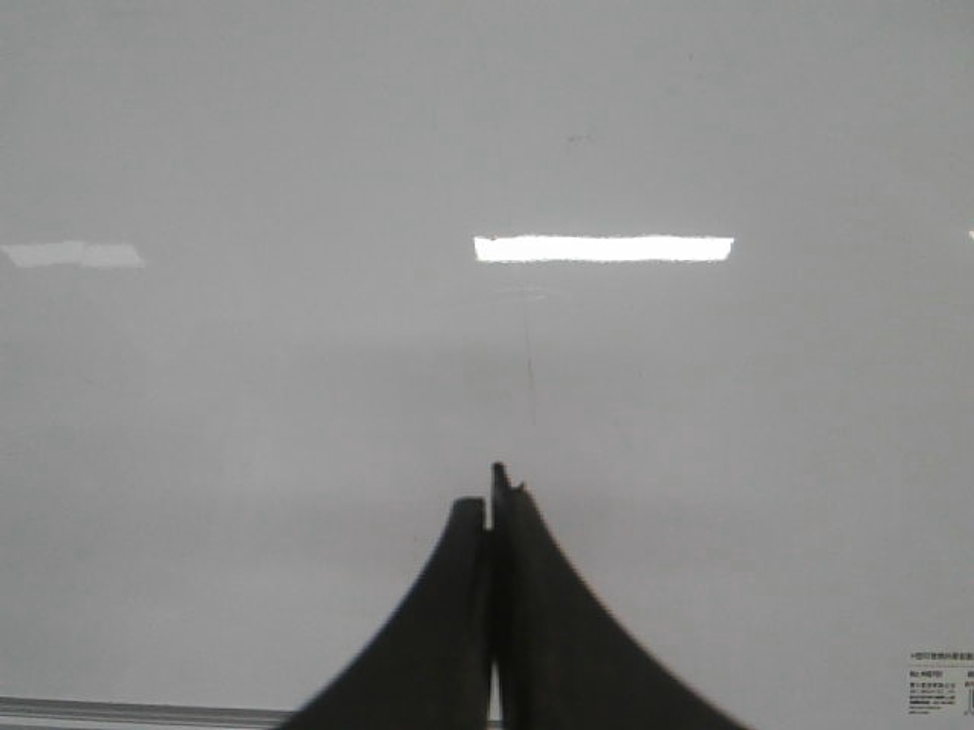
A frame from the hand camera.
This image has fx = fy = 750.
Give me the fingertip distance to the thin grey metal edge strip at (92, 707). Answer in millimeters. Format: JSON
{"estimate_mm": 315}
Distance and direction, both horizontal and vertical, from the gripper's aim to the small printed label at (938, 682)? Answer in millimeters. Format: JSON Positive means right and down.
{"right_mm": 182, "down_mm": 166}
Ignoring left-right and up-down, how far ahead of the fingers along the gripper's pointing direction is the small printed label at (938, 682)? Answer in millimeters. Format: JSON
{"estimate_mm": 144}
